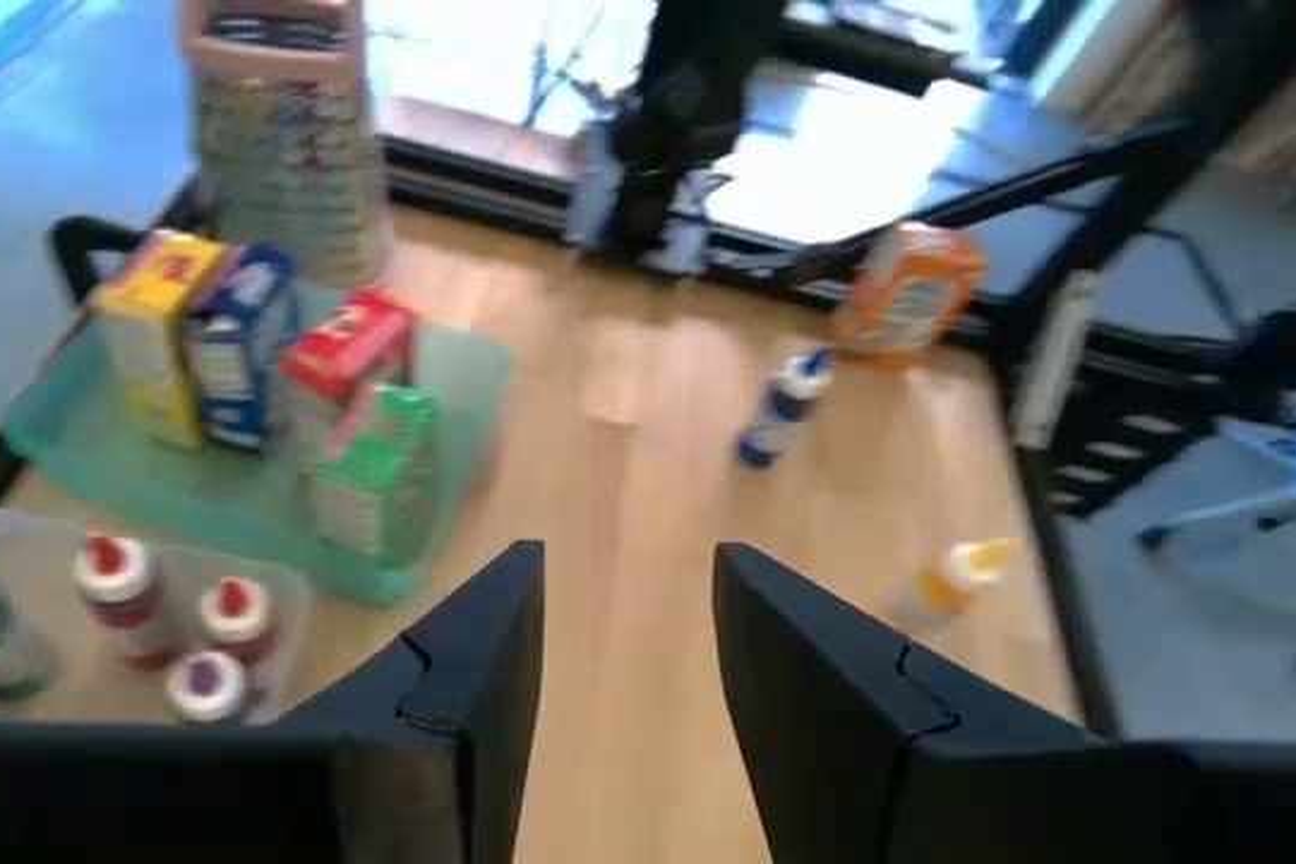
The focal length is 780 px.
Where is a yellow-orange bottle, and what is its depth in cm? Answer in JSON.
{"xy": [922, 272], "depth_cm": 61.5}
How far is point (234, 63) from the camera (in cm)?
47.3
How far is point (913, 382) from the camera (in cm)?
69.4
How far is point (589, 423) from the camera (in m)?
0.593
